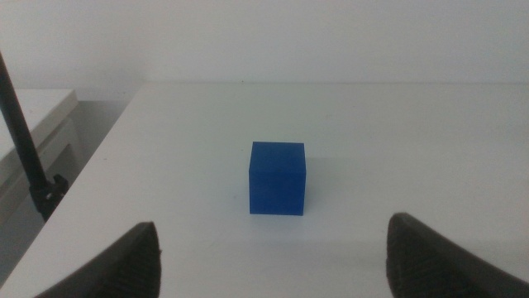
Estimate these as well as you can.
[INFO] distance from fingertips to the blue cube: 0.21 metres.
